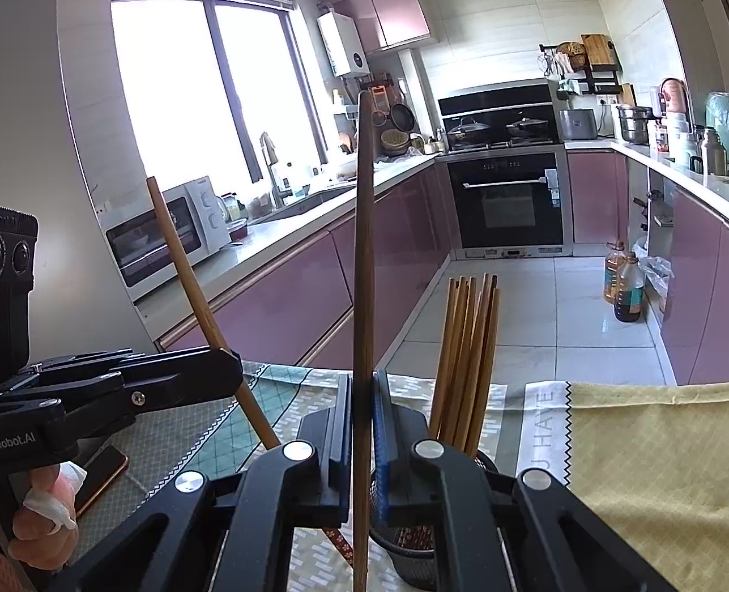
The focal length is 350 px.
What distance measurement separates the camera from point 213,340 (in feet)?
0.40

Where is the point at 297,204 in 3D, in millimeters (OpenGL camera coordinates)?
(-326, 446, -1642)

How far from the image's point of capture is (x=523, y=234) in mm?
2235

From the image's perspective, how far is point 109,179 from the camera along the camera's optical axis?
3.056ft

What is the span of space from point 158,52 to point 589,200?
8.675ft

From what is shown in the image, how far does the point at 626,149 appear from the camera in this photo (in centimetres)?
132.1

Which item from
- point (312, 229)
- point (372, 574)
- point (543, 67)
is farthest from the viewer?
point (543, 67)

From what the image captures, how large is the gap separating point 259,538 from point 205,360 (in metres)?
0.08

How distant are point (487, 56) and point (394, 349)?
2.33 metres

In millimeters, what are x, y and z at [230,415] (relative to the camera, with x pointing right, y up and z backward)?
(-189, -169, -447)

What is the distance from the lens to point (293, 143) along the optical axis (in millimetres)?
2117

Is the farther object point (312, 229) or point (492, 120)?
point (492, 120)

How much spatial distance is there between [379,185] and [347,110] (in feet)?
3.41

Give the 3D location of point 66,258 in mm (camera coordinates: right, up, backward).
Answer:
(-485, 63, -410)

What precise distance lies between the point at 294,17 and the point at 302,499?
2.78 m

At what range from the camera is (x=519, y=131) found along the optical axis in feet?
6.57

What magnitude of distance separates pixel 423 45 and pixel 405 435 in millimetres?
3008

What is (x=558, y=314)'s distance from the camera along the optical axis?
164.2 cm

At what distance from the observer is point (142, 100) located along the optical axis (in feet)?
3.76

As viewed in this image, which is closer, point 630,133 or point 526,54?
point 630,133

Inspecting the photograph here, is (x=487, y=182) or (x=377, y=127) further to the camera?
(x=377, y=127)

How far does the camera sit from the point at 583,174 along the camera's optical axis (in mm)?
1816

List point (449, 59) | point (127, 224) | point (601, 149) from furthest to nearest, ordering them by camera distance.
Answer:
point (449, 59)
point (601, 149)
point (127, 224)
